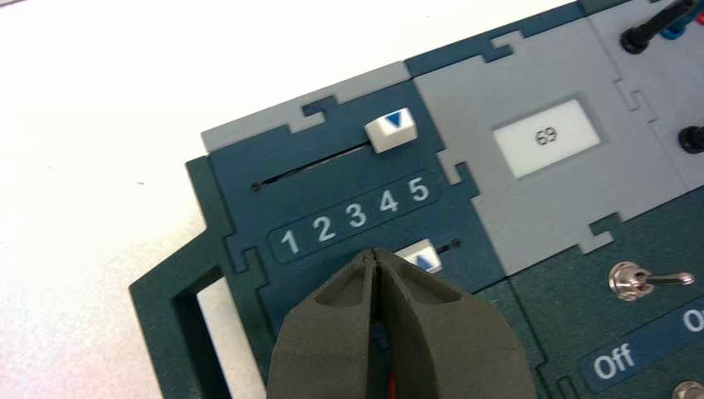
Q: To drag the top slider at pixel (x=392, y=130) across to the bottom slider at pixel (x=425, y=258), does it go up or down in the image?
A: down
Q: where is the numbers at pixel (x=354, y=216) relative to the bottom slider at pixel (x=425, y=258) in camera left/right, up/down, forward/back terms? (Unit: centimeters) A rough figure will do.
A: left: 3, then up: 2, then forward: 1
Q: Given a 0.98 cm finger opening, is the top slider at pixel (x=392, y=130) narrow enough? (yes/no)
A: no
